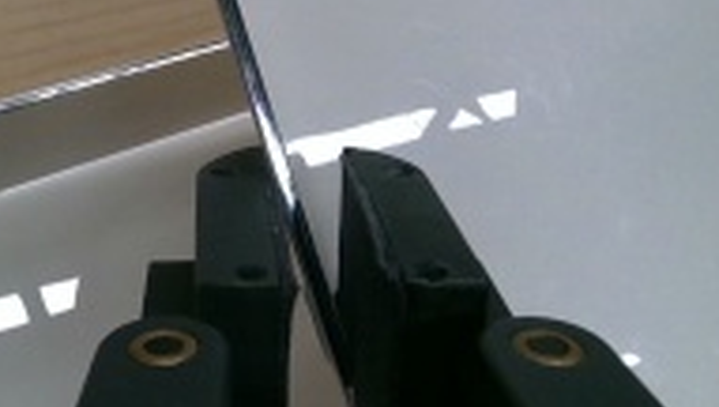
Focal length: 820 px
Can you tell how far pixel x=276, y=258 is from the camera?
Close to 8.1 centimeters.
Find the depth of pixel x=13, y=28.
It's roughly 17.0 centimeters from the lens.
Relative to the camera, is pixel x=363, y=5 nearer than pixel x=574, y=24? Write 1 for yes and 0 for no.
1
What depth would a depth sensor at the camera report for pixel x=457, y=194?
Approximately 12.0 centimeters.
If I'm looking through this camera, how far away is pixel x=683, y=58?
Pixel x=683, y=58 sits about 15.4 centimeters away.
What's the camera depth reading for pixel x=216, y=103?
17.0 centimeters or so.
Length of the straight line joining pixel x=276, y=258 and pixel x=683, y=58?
About 10.2 centimeters.
